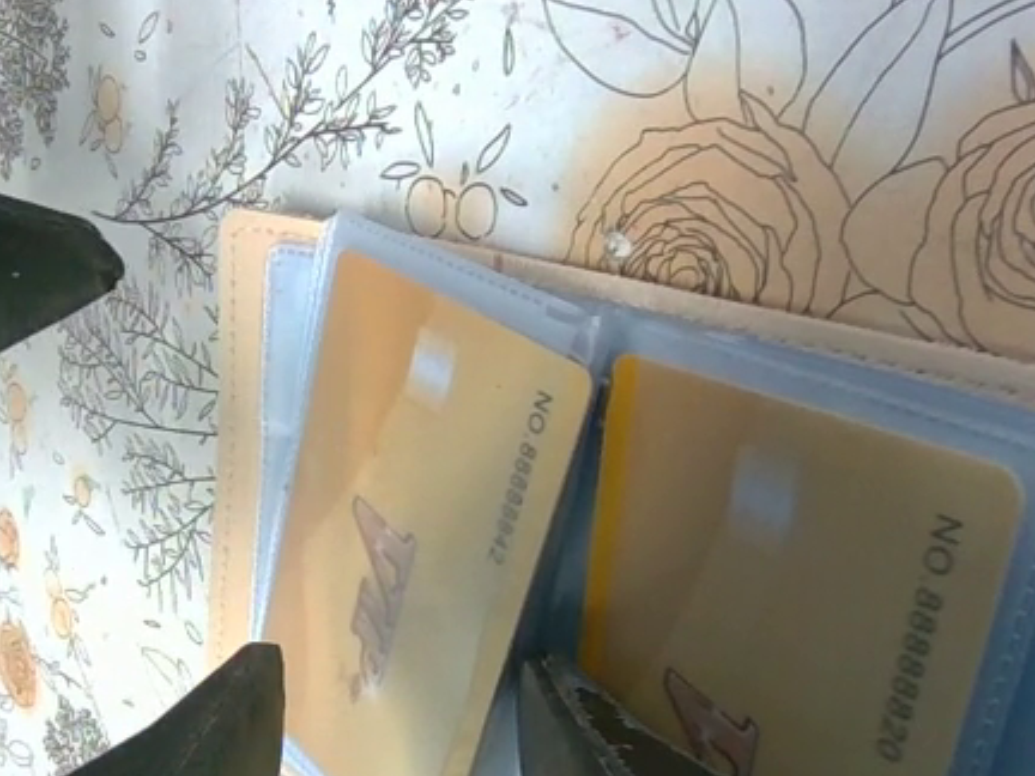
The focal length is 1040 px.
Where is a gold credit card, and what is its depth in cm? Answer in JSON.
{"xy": [801, 532], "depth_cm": 10.8}
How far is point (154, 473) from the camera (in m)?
0.233
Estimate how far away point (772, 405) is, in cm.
10.9
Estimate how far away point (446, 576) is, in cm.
14.9
